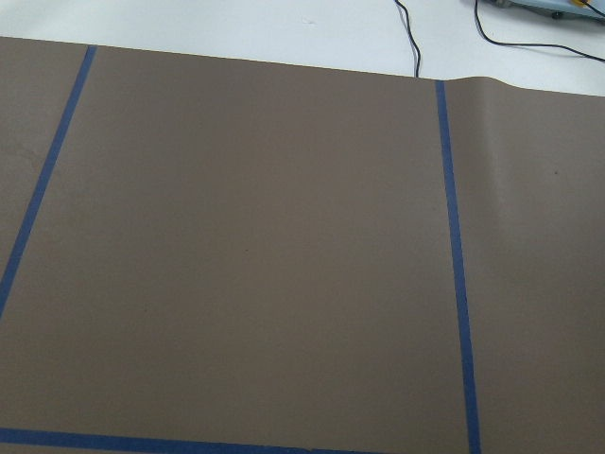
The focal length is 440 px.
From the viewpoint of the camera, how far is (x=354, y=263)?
0.409 m

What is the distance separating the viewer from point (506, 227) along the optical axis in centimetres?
43.7

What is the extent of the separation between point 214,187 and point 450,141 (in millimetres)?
257

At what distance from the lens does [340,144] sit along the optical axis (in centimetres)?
46.5

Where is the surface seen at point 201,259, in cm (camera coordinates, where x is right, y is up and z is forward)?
(-9.2, -2.7, 39.9)

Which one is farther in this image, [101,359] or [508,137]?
[508,137]

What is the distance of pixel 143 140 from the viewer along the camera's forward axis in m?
0.448

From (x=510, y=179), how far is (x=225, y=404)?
35.8 centimetres

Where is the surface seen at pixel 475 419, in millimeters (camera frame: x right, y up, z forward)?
(141, -155, 359)

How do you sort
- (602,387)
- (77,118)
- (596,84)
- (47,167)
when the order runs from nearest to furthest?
(602,387)
(47,167)
(77,118)
(596,84)

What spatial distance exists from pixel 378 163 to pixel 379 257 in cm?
10.6

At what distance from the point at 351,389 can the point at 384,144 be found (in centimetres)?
25.1

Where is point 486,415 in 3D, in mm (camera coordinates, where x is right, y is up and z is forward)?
(151, -153, 361)

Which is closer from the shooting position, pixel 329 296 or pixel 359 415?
pixel 359 415

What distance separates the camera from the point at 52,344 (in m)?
0.358

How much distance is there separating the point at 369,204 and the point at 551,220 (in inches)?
7.37

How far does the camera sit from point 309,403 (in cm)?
35.5

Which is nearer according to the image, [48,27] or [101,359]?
[101,359]

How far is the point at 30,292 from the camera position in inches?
14.74

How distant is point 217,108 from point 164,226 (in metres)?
0.147

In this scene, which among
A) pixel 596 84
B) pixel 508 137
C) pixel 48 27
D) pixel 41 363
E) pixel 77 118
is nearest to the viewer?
pixel 41 363

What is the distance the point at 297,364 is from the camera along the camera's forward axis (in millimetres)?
367

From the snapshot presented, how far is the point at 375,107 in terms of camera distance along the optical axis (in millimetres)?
490
